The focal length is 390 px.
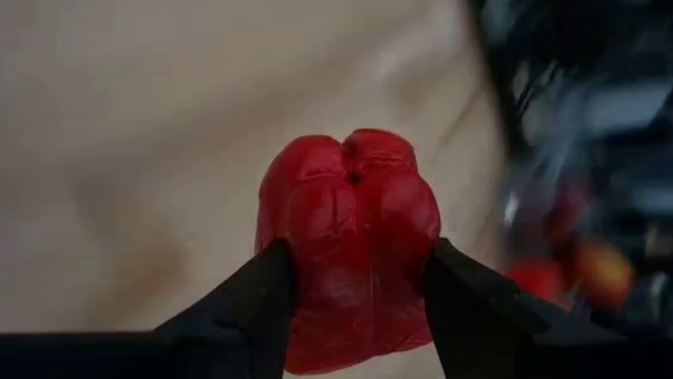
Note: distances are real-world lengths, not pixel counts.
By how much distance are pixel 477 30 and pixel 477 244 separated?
286 millimetres

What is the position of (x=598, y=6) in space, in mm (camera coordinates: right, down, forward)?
(311, -217, 462)

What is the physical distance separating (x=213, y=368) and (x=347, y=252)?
49 mm

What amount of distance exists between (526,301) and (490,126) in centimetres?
50.3

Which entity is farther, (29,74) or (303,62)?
(303,62)

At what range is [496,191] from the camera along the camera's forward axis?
0.524 meters

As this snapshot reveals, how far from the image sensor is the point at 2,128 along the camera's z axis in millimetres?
138

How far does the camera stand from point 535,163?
0.508 metres

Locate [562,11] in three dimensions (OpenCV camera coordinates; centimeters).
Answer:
(28.2, -22.3, 48.5)

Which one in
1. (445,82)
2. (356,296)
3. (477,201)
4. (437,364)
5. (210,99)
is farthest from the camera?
(477,201)

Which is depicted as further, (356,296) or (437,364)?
(437,364)

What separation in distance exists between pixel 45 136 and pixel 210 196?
0.249 ft

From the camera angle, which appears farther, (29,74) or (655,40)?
(655,40)

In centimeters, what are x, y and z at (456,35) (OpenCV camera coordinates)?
(14.4, -18.6, 46.6)

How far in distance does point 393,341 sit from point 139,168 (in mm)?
136

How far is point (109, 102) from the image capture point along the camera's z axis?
16.6cm

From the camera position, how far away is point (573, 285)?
51.3cm

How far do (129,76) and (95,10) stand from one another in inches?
1.19

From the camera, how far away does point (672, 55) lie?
0.443 meters

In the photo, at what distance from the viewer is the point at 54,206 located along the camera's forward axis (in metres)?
0.147

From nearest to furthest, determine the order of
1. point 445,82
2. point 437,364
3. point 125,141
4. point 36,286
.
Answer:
point 36,286, point 125,141, point 437,364, point 445,82

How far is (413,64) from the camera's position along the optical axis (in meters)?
0.378

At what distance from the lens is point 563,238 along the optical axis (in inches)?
20.35
